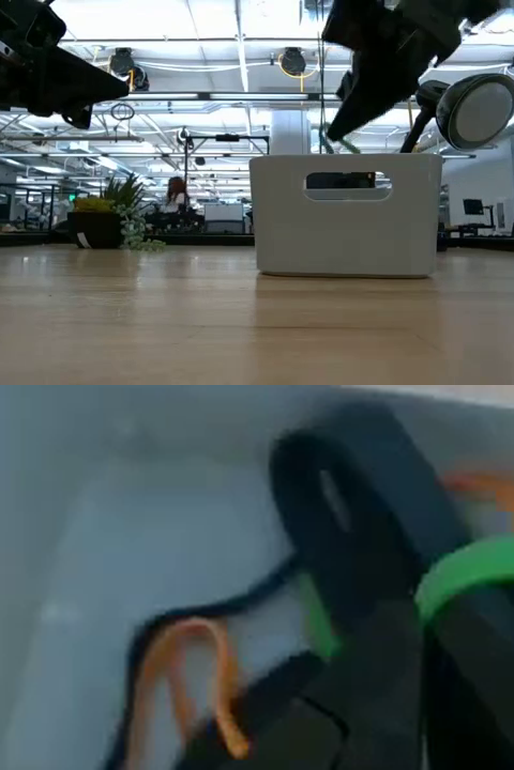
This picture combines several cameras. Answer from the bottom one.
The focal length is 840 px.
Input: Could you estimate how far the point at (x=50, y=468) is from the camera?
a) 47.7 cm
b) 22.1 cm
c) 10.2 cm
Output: b)
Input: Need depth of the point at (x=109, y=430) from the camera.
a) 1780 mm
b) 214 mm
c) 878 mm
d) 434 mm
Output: b)
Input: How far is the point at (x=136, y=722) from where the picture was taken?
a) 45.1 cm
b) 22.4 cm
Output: b)
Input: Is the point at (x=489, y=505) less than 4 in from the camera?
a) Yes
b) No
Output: b)
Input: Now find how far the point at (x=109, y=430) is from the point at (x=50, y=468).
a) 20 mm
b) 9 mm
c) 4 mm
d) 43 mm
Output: a)
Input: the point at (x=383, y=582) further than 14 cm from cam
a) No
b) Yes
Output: b)
